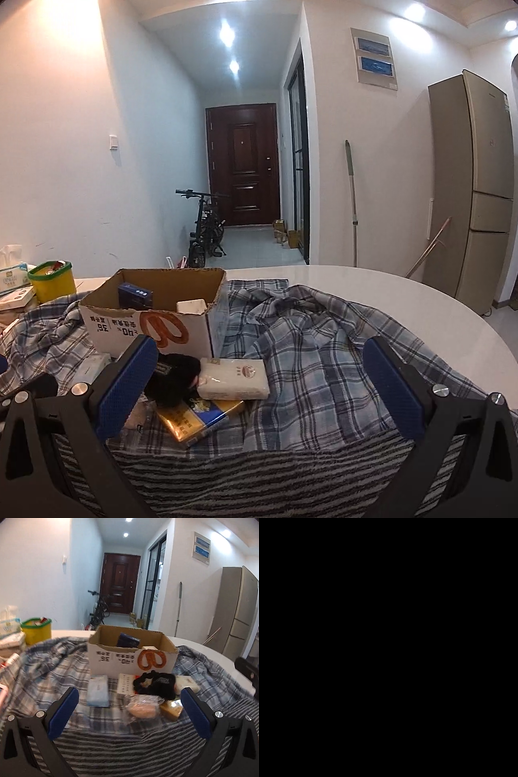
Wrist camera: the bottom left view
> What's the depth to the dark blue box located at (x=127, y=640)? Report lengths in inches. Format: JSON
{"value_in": 11.1}
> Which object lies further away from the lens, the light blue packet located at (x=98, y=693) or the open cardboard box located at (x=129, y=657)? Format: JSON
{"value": "open cardboard box"}
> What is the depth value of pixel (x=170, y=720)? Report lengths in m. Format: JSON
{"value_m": 0.205}
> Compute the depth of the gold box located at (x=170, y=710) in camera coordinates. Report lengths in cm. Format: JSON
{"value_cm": 20.9}
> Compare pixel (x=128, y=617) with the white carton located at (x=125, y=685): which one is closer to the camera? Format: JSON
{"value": "white carton located at (x=125, y=685)"}
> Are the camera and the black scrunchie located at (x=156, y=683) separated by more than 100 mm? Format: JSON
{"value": true}
